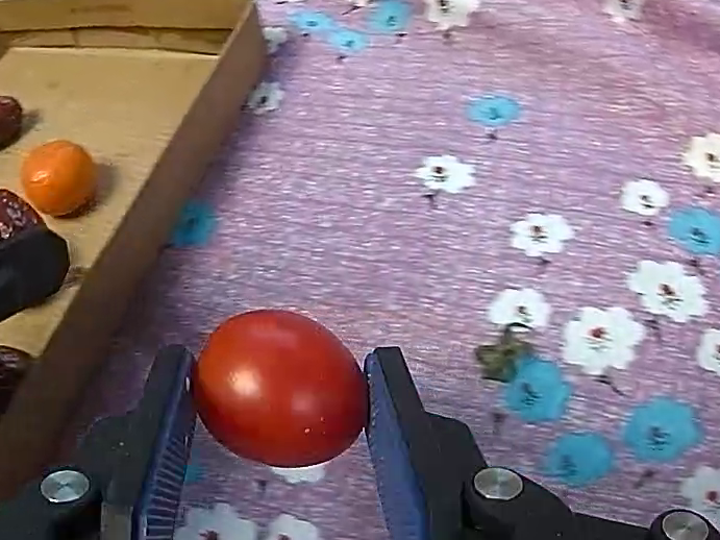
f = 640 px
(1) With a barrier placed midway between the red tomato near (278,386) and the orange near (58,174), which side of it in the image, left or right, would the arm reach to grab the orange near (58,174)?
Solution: left
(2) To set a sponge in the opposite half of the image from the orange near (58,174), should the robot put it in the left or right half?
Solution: right
